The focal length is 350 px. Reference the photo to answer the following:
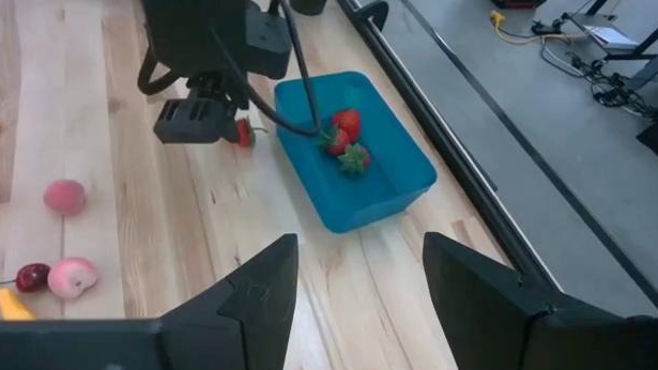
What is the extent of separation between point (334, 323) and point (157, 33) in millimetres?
273

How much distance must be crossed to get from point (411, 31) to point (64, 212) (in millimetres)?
2406

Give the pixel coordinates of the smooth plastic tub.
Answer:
(397, 179)

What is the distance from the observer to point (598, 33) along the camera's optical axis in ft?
8.200

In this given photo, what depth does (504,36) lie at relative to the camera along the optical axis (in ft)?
8.355

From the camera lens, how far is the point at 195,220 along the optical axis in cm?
35.7

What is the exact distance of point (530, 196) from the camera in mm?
1660

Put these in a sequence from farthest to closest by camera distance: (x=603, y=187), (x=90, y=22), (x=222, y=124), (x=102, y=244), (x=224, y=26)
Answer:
1. (x=603, y=187)
2. (x=90, y=22)
3. (x=102, y=244)
4. (x=222, y=124)
5. (x=224, y=26)

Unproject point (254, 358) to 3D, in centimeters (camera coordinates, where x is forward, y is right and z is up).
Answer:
(6.3, -1.4, -3.2)

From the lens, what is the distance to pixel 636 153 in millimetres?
2040

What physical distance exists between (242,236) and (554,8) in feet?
11.495

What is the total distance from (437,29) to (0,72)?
2.495 m

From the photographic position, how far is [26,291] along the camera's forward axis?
28.3 cm

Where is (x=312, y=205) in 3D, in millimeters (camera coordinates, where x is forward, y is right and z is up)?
(396, -18, -24)

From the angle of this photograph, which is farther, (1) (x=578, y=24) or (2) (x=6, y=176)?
(1) (x=578, y=24)

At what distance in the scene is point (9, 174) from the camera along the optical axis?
34.4 cm

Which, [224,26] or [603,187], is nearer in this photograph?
[224,26]

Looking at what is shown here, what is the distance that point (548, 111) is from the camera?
210.6 cm
